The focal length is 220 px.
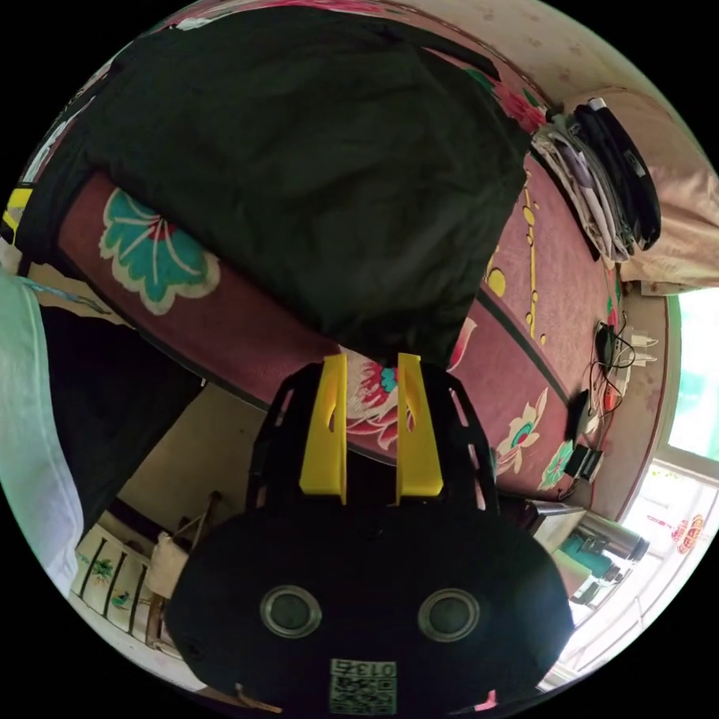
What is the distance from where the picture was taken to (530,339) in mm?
332

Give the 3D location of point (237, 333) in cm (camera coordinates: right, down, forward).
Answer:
(-13.1, -2.7, 21.6)

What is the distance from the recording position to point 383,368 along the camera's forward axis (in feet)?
0.86

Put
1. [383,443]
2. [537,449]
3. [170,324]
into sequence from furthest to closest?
[537,449] → [383,443] → [170,324]

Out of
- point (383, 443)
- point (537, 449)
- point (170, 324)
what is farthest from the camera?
point (537, 449)

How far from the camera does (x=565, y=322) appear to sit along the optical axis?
36.9 cm

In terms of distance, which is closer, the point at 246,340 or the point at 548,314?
the point at 246,340

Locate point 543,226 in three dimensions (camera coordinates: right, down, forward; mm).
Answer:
(393, -286, 323)

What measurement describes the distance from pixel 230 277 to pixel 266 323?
0.06 meters

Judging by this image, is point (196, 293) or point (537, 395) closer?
point (196, 293)

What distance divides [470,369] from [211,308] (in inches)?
13.54

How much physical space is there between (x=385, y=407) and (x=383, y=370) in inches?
1.86

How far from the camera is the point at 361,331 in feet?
0.80

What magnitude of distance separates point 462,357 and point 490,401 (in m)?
0.10

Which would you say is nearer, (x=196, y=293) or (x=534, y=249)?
(x=196, y=293)

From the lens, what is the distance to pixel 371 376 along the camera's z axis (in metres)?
0.26

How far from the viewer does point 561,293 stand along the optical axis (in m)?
0.35

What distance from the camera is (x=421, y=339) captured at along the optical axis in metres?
0.26

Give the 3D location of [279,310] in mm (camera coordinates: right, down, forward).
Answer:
(-84, -51, 223)

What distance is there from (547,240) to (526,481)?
1.929 ft

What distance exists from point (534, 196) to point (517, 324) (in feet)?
1.06

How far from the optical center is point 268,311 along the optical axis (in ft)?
0.72

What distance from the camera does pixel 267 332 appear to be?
22.4 cm
